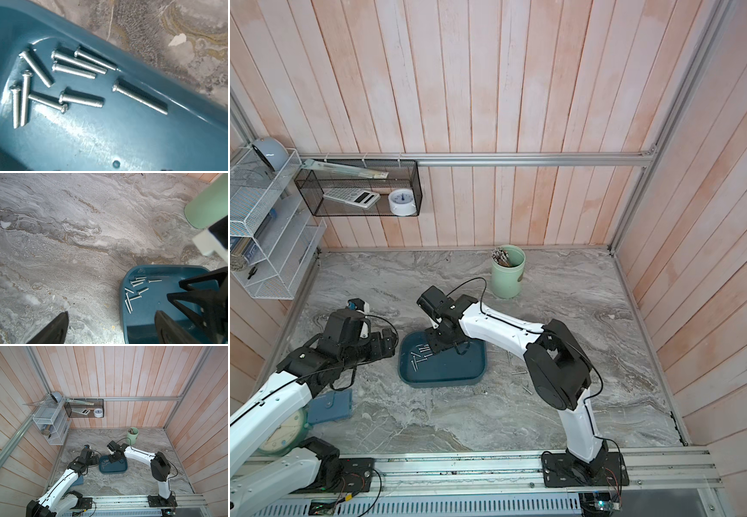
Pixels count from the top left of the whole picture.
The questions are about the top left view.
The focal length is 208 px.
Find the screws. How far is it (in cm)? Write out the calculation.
Pixel: (83, 100)
Edges: (59, 96), (103, 101)
Apparent size = √((103 - 59)² + (101 - 96)²) = 44 px
Real size ≈ 3.4 cm
Distance = focal length × real size / apparent size = 208 × 3.4 / 44 = 16.1 cm
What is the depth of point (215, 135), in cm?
14.9
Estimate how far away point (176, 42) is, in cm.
14.9
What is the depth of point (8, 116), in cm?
17.3
